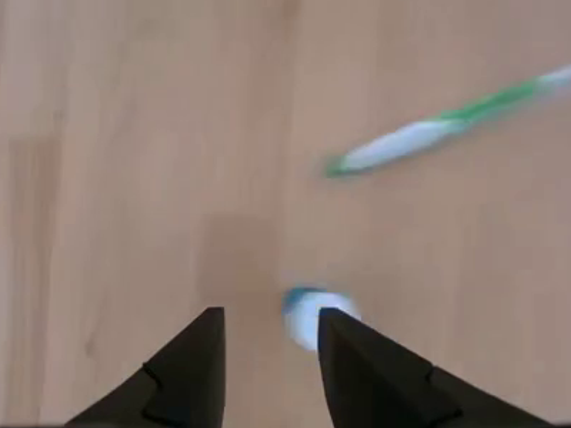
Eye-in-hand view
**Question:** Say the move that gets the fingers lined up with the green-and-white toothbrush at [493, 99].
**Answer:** 12.5 centimeters right; 4.5 centimeters up.

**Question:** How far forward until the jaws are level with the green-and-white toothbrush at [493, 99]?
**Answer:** 15.7 centimeters.

